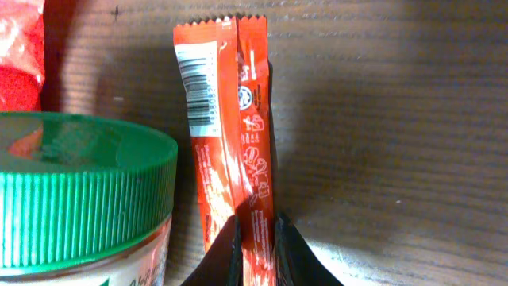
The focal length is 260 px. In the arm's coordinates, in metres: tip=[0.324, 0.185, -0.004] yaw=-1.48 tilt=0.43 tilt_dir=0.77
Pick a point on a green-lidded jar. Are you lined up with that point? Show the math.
Green-lidded jar: pixel (89, 166)
Going straight down, the gripper lands at: (254, 231)
Gap right in the picture ≈ -0.033 m
Gap up in the picture ≈ 0.031 m
Picture right, in the arm's axes = (cos(yaw), sin(yaw)) = (cos(-1.48), sin(-1.48)) = (0.091, -0.996)
Picture up, in the arm's axes = (-sin(yaw), cos(yaw)) = (0.996, 0.091)
Move = gap right × picture right + gap up × picture up = -0.033 × (0.091, -0.996) + 0.031 × (0.996, 0.091) = (0.028, 0.036) m
Target = tip + move = (0.324, 0.185) + (0.028, 0.036) = (0.352, 0.221) m
Distance to move = √(0.028² + 0.036²) = 0.046 m
Lined up (within 0.02 m)? 0.046 ≥ 0.02, so no
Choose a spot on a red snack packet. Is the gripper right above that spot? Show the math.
Red snack packet: pixel (221, 47)
Going straight down, the gripper lands at: (254, 231)
Gap right in the picture ≈ -0.012 m
Gap up in the picture ≈ 0.068 m
Picture right, in the arm's axes = (cos(yaw), sin(yaw)) = (cos(-1.48), sin(-1.48)) = (0.091, -0.996)
Picture up, in the arm's axes = (-sin(yaw), cos(yaw)) = (0.996, 0.091)
Move = gap right × picture right + gap up × picture up = -0.012 × (0.091, -0.996) + 0.068 × (0.996, 0.091) = (0.067, 0.018) m
Target = tip + move = (0.324, 0.185) + (0.067, 0.018) = (0.391, 0.203) m
Distance to move = √(0.067² + 0.018²) = 0.069 m
Lined up (within 0.02 m)? 0.069 ≥ 0.02, so no
